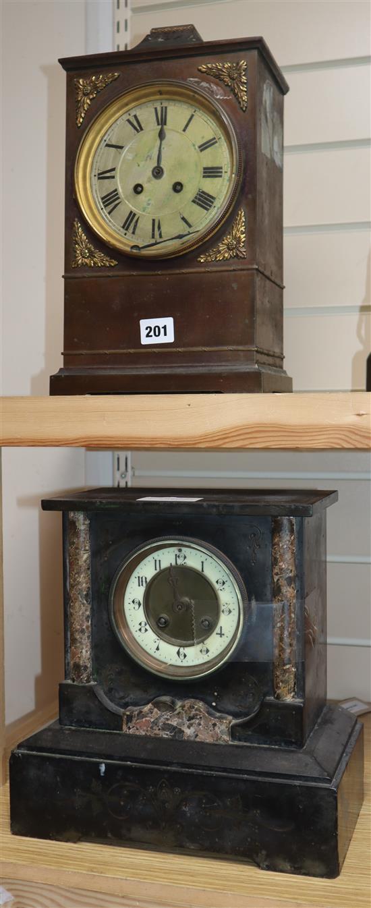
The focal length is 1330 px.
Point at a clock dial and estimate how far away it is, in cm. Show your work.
Position in the image: (157, 170)
Edges: (119, 248), (197, 92)
Size in the image = √((197 − 119)² + (248 − 92)²) = 174 px
True size ≈ 15.4 cm
Distance = focal length × true size / size in the image = 1330 × 15.4 / 174 = 117.7 cm
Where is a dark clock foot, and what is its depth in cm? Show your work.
Position in the image: (195, 794)
Edges: (10, 785), (361, 802)
Size in the image = √((361 − 10)² + (802 − 785)²) = 351 px
True size ≈ 29.8 cm
Distance = focal length × true size / size in the image = 1330 × 29.8 / 351 = 112.9 cm
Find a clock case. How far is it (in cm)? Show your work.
Position in the image: (258, 687)
Edges: (195, 491), (203, 853)
Size in the image = √((203 − 195)² + (853 − 491)²) = 362 px
True size ≈ 31.3 cm
Distance = focal length × true size / size in the image = 1330 × 31.3 / 362 = 115.0 cm
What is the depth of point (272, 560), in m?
1.146
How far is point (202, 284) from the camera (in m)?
1.167
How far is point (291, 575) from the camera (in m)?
1.145
